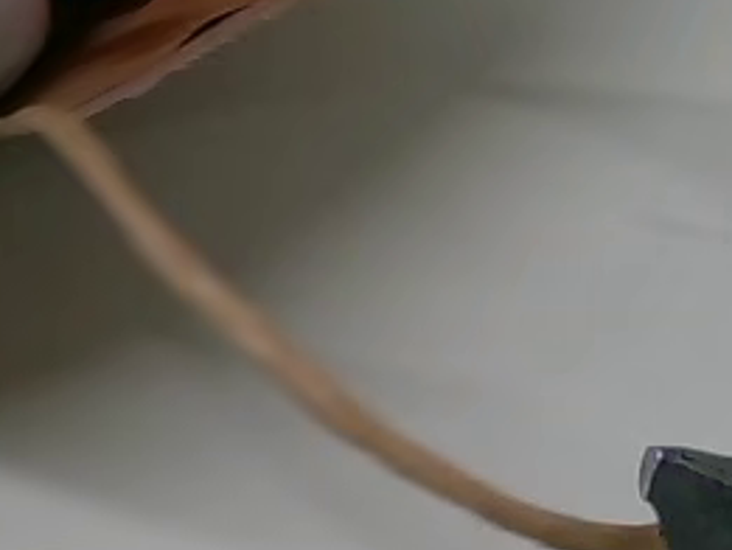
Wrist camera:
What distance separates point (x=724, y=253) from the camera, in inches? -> The camera is 6.9 inches from point (x=724, y=253).
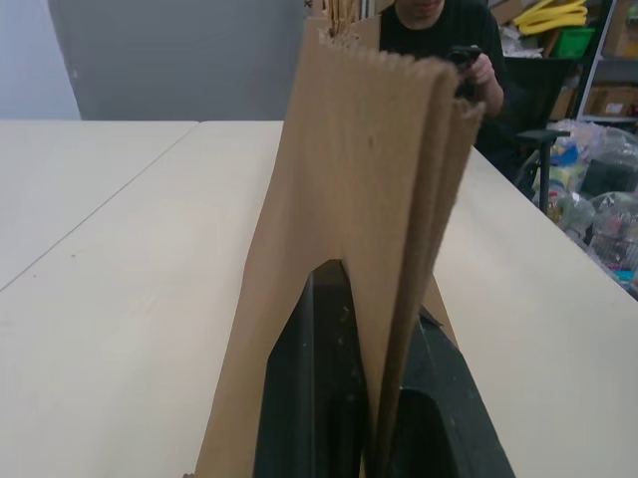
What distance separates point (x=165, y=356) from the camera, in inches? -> The camera is 7.8 inches from point (x=165, y=356).
